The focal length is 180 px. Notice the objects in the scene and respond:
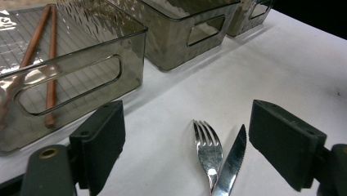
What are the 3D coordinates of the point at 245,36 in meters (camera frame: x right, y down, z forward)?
(0.149, -0.129, 0.368)

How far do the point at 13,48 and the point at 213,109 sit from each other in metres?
0.268

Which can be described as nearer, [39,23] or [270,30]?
[39,23]

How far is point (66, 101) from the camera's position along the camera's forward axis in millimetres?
153

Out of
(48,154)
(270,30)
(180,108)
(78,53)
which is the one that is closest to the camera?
(48,154)

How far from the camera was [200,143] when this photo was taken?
0.166 m

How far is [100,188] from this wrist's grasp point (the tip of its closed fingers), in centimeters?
6.5

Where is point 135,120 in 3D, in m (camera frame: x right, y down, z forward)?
(-0.041, 0.024, 0.190)

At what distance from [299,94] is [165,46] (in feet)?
0.707

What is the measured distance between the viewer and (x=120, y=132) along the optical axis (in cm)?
9.1

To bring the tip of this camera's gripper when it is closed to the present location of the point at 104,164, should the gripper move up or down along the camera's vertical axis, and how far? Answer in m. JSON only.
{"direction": "down", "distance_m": 0.020}

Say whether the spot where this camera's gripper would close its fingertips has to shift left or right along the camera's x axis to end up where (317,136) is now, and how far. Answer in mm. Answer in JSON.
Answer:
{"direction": "right", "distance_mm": 43}

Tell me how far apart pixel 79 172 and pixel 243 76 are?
262 millimetres

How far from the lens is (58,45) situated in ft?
0.805

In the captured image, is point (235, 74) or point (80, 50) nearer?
point (80, 50)

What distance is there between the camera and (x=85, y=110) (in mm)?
176

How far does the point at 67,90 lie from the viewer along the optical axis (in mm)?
197

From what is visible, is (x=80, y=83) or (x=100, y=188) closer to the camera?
(x=100, y=188)

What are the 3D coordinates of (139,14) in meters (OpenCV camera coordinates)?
(-0.042, -0.105, 0.220)

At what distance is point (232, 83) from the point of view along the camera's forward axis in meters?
0.260

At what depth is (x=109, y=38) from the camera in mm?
234

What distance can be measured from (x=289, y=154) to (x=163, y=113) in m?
0.142

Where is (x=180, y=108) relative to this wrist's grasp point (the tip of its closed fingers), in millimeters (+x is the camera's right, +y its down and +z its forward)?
(-1, 4, 98)

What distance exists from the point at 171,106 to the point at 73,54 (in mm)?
116

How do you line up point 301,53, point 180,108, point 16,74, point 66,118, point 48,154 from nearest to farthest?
point 48,154 → point 16,74 → point 66,118 → point 180,108 → point 301,53

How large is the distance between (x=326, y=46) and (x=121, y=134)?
0.511 meters

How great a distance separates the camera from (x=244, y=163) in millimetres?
178
